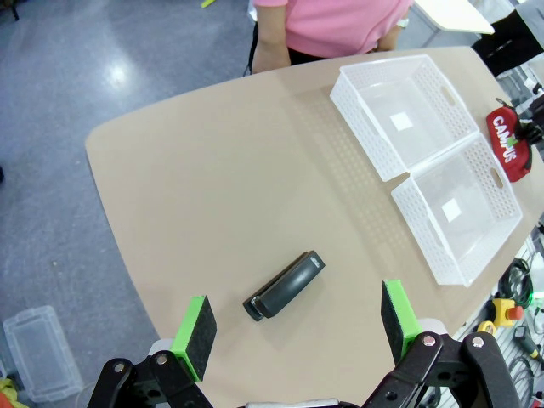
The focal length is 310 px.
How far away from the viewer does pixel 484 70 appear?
81.6 centimetres

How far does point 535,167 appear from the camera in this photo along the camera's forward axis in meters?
0.737

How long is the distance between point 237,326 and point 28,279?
1.211 m

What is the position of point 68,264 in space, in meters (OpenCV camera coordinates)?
(-0.872, 0.239, 1.103)

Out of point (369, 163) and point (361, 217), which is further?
point (369, 163)

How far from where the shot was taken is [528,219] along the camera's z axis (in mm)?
643

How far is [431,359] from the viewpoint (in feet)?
0.254

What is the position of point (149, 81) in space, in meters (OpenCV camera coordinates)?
(-0.671, -0.694, 1.490)

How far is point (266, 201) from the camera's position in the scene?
458 millimetres

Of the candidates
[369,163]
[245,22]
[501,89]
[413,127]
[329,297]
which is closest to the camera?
[329,297]

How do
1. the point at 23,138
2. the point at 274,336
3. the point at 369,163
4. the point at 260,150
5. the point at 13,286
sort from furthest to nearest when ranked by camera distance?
the point at 23,138
the point at 13,286
the point at 369,163
the point at 260,150
the point at 274,336

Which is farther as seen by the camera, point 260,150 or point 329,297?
point 260,150

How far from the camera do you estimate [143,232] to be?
39.7 cm

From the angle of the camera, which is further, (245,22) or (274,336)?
(245,22)

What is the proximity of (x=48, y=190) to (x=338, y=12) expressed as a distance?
1372 mm

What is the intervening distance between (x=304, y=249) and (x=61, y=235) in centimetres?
118.9

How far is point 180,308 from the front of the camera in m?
0.380

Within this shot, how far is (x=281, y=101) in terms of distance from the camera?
522 millimetres

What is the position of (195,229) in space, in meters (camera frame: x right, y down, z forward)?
(-0.106, 0.029, 0.418)

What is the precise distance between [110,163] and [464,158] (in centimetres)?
71.6

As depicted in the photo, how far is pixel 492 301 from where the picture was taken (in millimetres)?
668

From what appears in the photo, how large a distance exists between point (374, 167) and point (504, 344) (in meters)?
0.709

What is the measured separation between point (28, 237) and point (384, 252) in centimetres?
141.6
